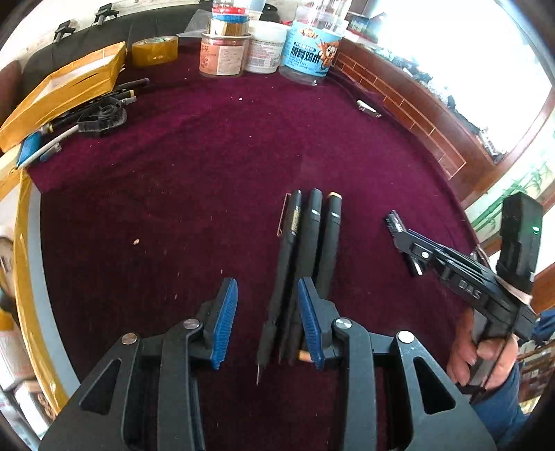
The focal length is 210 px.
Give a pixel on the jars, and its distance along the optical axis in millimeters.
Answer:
(263, 49), 284 millimeters

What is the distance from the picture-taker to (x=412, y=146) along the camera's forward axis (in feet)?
1.088

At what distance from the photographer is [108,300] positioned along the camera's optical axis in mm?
112

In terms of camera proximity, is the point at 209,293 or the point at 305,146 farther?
the point at 305,146

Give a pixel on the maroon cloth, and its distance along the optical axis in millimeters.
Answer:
[225, 167], 194 millimeters

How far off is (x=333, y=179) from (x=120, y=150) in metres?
0.231

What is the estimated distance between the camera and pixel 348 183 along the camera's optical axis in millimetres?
225

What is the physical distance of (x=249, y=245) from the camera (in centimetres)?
16.1

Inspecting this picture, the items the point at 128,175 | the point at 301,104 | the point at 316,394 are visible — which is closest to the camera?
the point at 316,394

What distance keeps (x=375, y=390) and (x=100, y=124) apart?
303 mm

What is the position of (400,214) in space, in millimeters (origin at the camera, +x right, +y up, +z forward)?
(164, 17, 226)

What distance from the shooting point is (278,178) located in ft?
0.662

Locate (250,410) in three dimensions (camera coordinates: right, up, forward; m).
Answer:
(-0.010, -0.118, 0.100)

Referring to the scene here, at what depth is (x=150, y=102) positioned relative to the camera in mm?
224

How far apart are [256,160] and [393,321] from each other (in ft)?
0.662

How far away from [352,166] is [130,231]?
0.247 metres

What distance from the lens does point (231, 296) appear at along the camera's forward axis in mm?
103

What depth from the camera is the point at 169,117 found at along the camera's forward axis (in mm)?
214

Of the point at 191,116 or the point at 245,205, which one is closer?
the point at 245,205
